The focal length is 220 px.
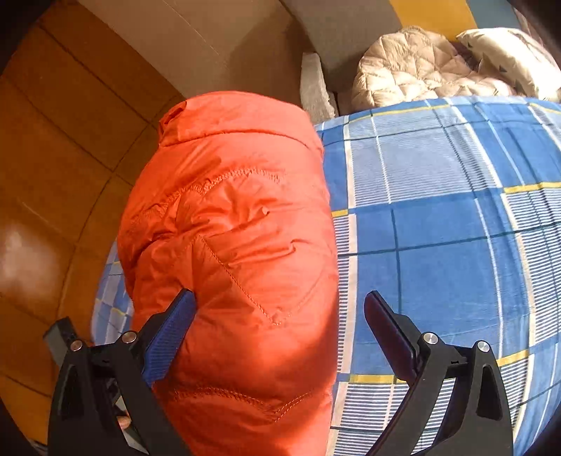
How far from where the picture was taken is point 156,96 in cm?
105.6

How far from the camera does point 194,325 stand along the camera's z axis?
0.095 metres

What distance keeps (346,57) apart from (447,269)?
84.2 centimetres

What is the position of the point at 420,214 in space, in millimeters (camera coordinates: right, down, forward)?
(138, -21, 183)

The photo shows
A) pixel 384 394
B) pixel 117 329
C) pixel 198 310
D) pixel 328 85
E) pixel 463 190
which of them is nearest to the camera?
pixel 198 310

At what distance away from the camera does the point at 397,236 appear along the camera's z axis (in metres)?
0.188

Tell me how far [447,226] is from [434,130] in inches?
5.88

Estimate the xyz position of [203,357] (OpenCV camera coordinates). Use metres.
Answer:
(-0.037, 0.058, 0.086)

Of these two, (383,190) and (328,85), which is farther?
(328,85)

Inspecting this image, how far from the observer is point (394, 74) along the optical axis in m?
0.451

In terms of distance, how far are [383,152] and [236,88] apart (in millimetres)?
1264

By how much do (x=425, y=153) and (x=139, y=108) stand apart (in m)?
1.470

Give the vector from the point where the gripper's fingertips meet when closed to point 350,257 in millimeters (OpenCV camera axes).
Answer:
(67, -15, 76)

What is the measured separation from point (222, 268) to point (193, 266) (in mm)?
19

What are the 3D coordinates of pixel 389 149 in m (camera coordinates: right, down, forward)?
(0.139, -0.111, 0.238)

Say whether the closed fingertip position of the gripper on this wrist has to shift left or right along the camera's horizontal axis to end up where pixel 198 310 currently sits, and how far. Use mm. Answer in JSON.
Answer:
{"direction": "left", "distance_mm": 43}

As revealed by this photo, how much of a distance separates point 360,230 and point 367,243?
0.055 ft

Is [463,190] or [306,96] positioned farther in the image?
[306,96]

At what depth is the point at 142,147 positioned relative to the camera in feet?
3.328

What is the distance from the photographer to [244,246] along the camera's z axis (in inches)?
4.04

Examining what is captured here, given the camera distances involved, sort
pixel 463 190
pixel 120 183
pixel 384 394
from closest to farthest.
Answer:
1. pixel 384 394
2. pixel 463 190
3. pixel 120 183

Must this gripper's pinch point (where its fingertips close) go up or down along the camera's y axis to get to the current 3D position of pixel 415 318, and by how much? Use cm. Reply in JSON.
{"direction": "down", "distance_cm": 3.3}

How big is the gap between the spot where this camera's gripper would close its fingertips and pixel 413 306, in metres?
0.115

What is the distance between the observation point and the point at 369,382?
14.0 centimetres

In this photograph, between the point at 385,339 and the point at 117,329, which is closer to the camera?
the point at 385,339

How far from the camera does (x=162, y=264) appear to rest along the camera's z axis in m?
0.108

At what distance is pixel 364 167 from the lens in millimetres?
245
